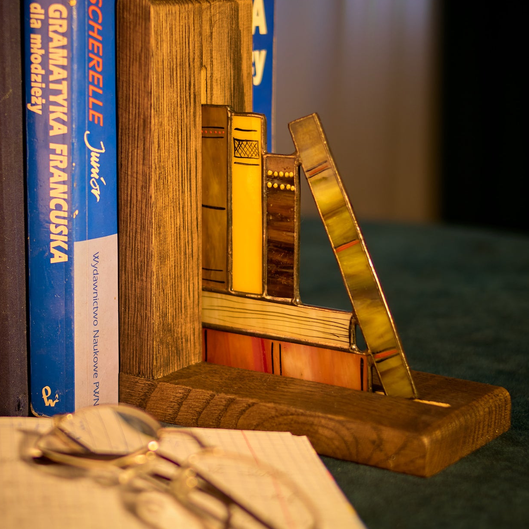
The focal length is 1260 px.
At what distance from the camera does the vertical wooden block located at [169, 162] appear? Looks like 20.6in.
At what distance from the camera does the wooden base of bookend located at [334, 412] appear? Looks like 19.4in.
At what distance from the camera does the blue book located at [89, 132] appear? Looks like 20.1in.
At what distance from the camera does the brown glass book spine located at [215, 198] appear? Looks like 21.4in.
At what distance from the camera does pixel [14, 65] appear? Looks like 19.8in.
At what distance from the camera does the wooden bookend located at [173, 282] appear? Looks like 21.0in.
